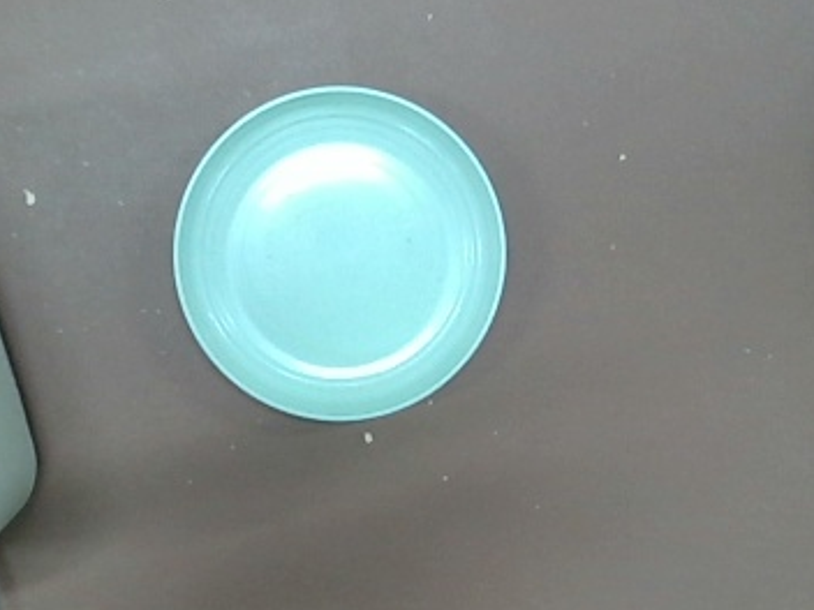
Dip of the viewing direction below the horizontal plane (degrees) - 81 degrees
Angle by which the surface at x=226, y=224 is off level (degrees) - 15 degrees
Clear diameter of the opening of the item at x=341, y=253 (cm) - 18 centimetres
